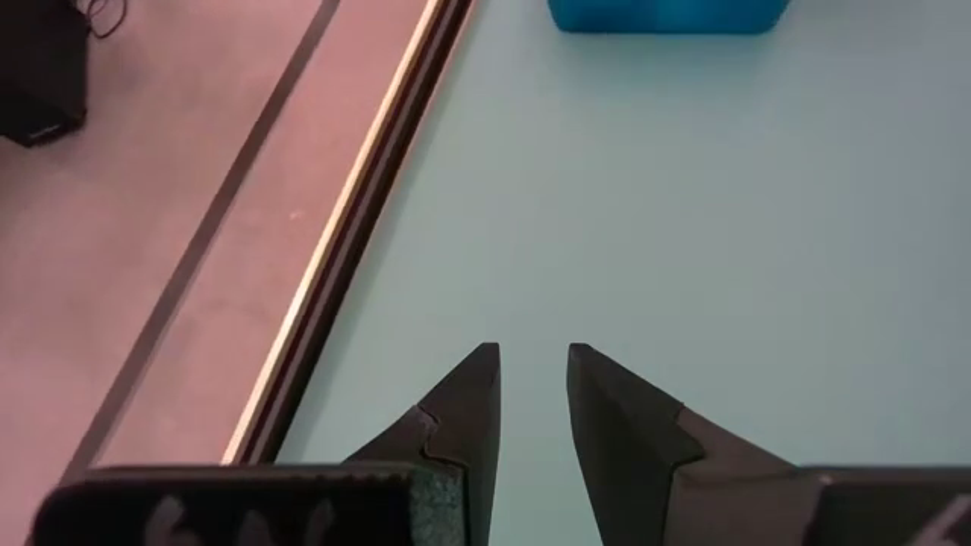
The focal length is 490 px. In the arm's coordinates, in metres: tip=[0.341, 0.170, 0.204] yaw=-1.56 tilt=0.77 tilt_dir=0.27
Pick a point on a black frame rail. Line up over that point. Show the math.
Black frame rail: at (357, 228)
Going straight down, the gripper lands at: (593, 436)
Gap right in the image ≈ -0.159 m
Gap up in the image ≈ 0.150 m
Image right, in the arm's axes = (cos(yaw), sin(yaw)) = (cos(-1.56), sin(-1.56)) = (0.011, -1.000)
Image up, in the arm's axes = (-sin(yaw), cos(yaw)) = (1.000, 0.011)
Move = gap right * image right + gap up * image up = -0.159 * (0.011, -1.000) + 0.150 * (1.000, 0.011) = (0.148, 0.161) m
Goal = tip + move = (0.341, 0.170) + (0.148, 0.161) = (0.489, 0.331) m
Distance to move = sqrt(0.148^2 + 0.161^2) = 0.219 m
Lined up before the move (within 0.02 m)? 0.219 >= 0.02, so no
